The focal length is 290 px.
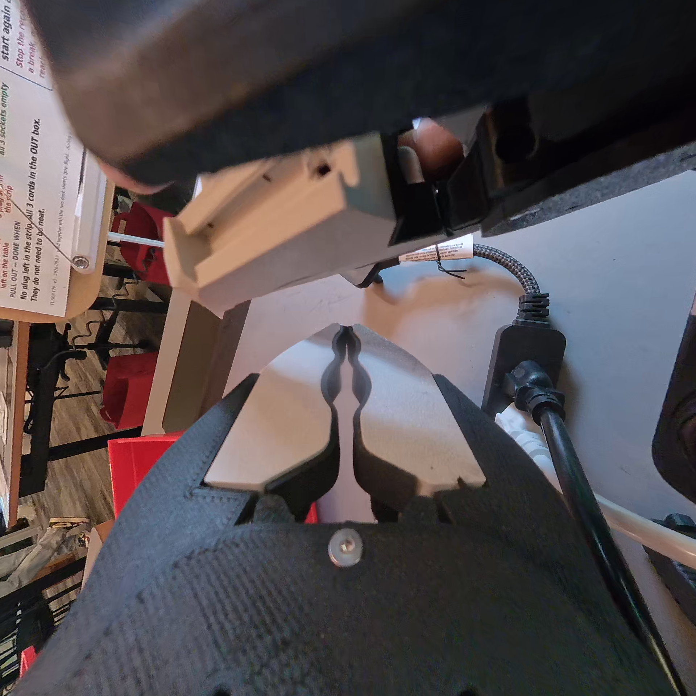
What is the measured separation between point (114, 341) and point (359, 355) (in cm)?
306.9

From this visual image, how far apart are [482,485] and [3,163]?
1.283 ft

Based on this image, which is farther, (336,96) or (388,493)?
(388,493)

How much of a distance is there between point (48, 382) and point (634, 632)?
2003 mm

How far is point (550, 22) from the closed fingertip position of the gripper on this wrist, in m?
0.121

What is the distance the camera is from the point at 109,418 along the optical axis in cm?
183.5

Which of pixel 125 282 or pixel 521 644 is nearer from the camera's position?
pixel 521 644

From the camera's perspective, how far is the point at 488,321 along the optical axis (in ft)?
0.755

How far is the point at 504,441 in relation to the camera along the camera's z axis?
7.4cm

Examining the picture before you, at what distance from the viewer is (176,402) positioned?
0.504 m

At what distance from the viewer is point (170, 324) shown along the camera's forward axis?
51.1cm

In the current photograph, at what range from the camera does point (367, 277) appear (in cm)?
23.4

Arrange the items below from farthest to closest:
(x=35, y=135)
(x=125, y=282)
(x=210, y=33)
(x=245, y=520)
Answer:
1. (x=125, y=282)
2. (x=35, y=135)
3. (x=245, y=520)
4. (x=210, y=33)

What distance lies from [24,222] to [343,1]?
0.370m

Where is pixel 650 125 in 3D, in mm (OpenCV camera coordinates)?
(43, -31, 41)

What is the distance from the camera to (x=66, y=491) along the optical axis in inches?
134.76

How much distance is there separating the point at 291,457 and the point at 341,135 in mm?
63

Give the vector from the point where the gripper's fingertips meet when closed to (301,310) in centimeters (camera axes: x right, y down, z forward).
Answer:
(-5.4, -3.5, 19.5)

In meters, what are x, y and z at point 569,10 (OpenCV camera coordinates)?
(0.020, -0.030, 0.026)

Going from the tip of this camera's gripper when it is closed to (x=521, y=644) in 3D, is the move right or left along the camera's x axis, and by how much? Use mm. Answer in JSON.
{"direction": "right", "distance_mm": 24}

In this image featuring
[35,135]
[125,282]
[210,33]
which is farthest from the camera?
[125,282]

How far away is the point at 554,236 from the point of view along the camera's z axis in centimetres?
20.5

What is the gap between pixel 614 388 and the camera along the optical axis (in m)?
0.190

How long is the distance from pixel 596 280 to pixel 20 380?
6.238 ft

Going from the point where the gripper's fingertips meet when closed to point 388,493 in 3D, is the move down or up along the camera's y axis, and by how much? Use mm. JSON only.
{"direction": "down", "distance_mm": 44}

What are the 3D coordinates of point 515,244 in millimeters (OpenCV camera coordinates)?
(125, -77, 219)

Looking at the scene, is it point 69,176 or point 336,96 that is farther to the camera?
point 69,176
